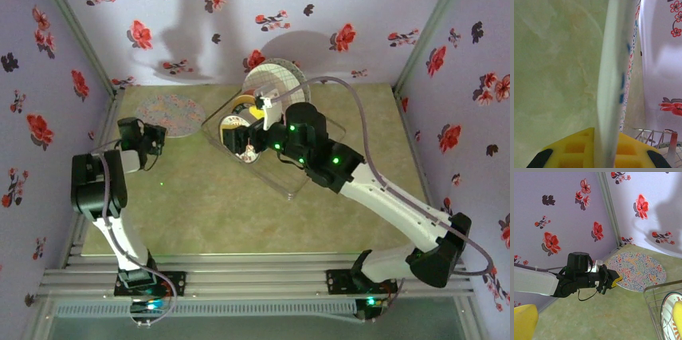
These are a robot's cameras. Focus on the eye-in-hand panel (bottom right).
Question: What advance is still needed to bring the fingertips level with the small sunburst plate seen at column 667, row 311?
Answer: 21.8 centimetres

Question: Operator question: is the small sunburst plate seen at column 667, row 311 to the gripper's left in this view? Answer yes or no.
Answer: no

